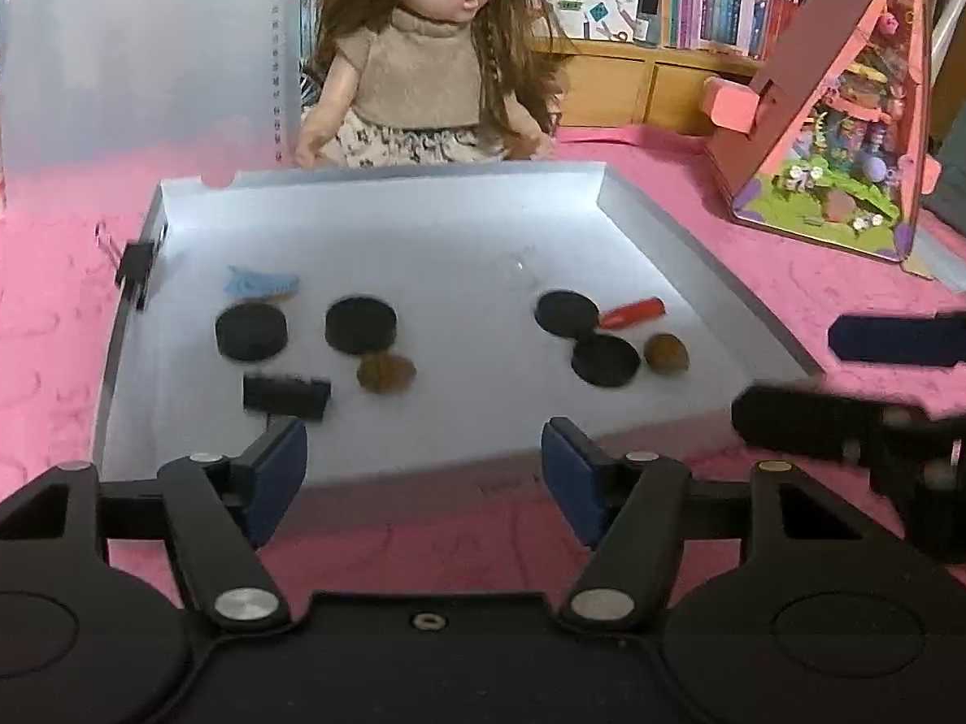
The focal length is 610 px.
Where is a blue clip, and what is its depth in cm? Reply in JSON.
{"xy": [261, 283], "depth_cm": 30.2}
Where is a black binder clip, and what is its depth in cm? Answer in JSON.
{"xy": [285, 393], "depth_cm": 23.5}
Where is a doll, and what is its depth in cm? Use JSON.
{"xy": [431, 39], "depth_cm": 40.0}
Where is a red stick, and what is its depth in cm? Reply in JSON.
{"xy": [631, 312], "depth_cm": 31.0}
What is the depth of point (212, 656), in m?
0.051
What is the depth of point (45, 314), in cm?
28.3
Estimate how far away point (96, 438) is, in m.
0.179
